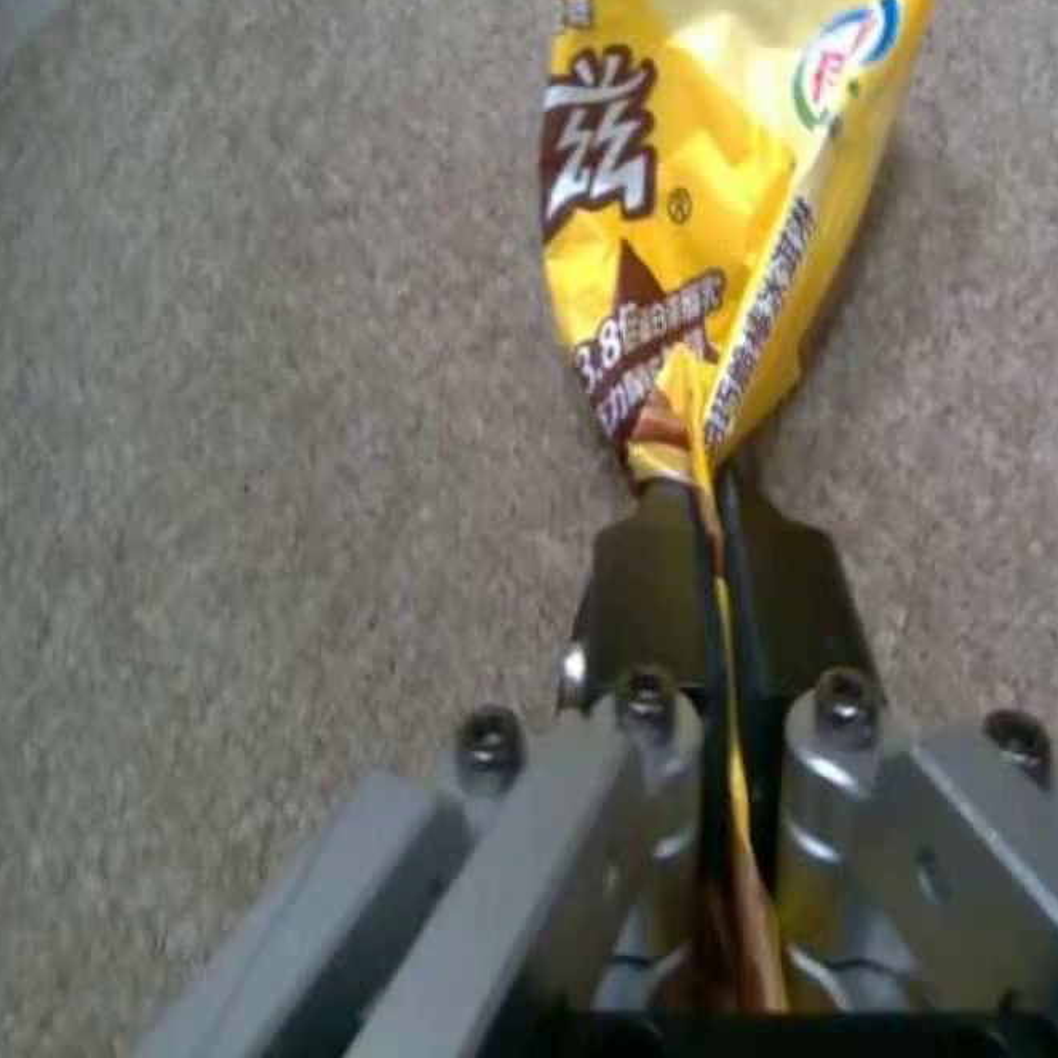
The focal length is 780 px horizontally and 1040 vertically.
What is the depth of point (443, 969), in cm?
6.1
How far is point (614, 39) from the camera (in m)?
0.15
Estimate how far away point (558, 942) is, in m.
0.07
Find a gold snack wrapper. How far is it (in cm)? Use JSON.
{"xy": [737, 45], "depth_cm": 14.4}
